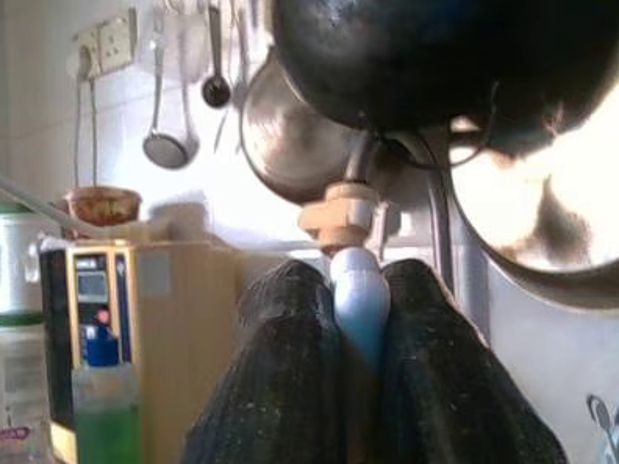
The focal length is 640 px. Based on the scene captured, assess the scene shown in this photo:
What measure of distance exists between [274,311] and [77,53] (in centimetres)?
105.0

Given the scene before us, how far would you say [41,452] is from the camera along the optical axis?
0.79m

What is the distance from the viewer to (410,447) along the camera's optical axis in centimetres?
6.4

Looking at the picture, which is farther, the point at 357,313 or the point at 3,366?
the point at 3,366

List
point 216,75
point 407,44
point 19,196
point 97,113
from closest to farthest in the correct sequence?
1. point 407,44
2. point 19,196
3. point 216,75
4. point 97,113

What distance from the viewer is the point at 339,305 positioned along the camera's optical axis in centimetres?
8.4

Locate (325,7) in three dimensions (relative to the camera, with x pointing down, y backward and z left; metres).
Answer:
(-0.171, -0.484, -0.012)

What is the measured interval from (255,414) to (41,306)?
2.953 ft

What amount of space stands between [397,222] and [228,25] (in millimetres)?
455

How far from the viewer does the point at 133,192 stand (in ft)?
2.73

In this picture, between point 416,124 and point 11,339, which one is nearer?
point 416,124

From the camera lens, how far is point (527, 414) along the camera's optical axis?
6.6 cm

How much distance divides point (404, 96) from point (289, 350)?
428 millimetres

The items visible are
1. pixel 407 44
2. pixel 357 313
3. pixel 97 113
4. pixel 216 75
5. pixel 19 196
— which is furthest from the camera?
pixel 97 113

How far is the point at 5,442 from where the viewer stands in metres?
0.77

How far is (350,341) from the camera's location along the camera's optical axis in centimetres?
8.0

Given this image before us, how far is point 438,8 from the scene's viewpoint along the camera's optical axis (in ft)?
1.44

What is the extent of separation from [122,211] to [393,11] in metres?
0.49

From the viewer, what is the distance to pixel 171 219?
2.920 feet

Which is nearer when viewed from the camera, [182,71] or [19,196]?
[19,196]

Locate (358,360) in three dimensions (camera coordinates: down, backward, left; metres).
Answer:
(0.016, -0.080, -0.006)

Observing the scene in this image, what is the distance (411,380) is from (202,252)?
2.199 feet

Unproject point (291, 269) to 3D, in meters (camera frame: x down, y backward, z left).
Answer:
(0.005, -0.093, 0.003)
